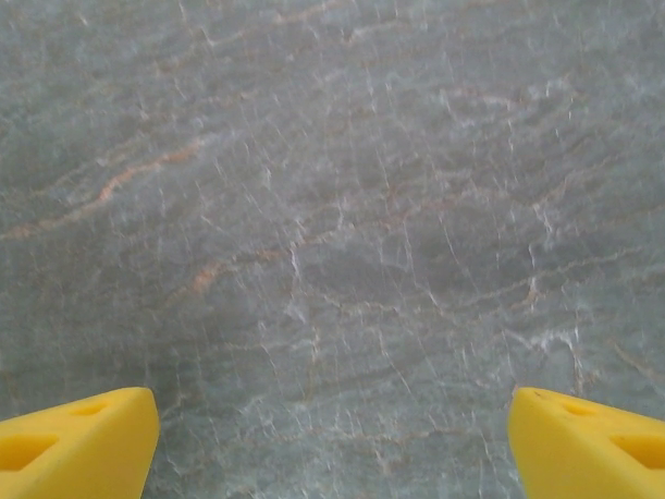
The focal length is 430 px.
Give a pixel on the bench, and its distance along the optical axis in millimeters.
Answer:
[327, 208], 272 millimeters

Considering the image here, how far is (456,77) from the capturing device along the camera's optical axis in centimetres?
28.3

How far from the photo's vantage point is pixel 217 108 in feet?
1.046

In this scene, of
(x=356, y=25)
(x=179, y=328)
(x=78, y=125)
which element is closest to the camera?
(x=179, y=328)

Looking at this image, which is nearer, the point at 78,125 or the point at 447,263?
the point at 447,263

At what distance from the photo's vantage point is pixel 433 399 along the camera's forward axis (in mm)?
223

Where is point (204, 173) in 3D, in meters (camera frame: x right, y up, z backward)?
(-0.091, 0.054, -0.301)

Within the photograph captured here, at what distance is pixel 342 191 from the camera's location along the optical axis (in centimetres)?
27.4

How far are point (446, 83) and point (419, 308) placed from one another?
0.154 m

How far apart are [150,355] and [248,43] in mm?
245

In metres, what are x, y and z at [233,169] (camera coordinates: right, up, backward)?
(-0.070, 0.056, -0.298)

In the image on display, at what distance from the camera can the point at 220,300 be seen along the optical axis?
267mm

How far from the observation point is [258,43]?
33.2 centimetres

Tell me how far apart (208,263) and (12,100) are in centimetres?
26.5

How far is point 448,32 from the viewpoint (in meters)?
0.297

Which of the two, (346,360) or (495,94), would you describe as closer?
(346,360)

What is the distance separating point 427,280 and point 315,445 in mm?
109

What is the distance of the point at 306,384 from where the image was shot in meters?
0.239
